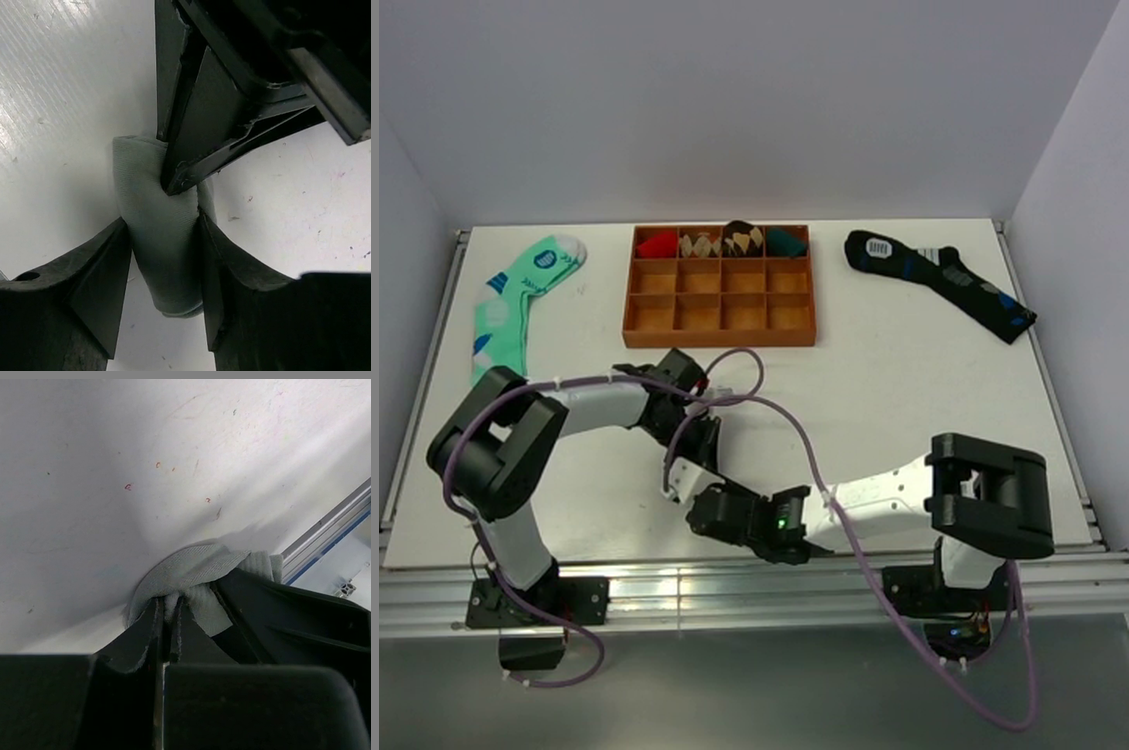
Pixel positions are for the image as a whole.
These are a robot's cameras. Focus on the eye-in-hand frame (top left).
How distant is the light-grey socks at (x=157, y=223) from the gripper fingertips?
roughly 1.5 centimeters
